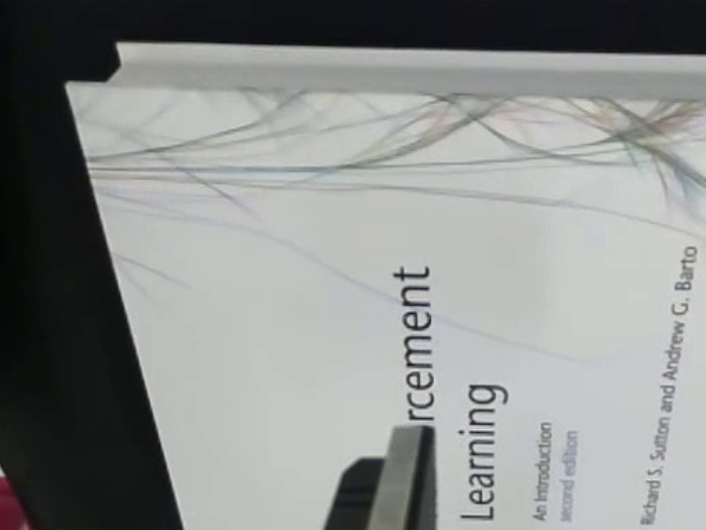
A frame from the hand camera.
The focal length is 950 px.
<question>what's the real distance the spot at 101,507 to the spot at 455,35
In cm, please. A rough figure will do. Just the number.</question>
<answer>25</answer>
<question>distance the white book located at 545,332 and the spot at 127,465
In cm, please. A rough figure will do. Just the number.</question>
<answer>19</answer>
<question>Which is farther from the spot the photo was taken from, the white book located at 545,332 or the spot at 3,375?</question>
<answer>spot at 3,375</answer>
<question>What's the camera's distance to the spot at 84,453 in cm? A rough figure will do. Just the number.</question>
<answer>38</answer>
